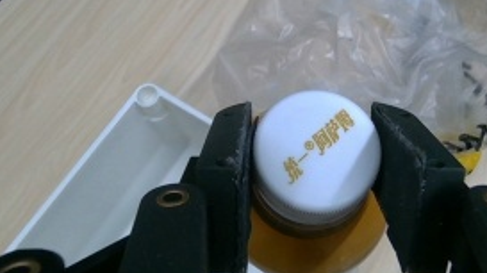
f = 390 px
Camera directions only: what left/right, up/down and forward/back move takes the white cap at x=316, y=147 to the bottle at x=318, y=223? Report lengths in centimeters.

0.0 to the right, 1.8 down, 0.0 forward

to bring the white cap at x=316, y=147 to the white tray at x=134, y=159, closer to camera or farther from camera?

farther

Would a person carrying the white cap at x=316, y=147 over to the white tray at x=134, y=159 have to move it toward the right or the left side of the photo?

left

Imagine someone sliding the bottle at x=318, y=223 over to the plastic bag at x=393, y=13. Right or left, in the image?

right

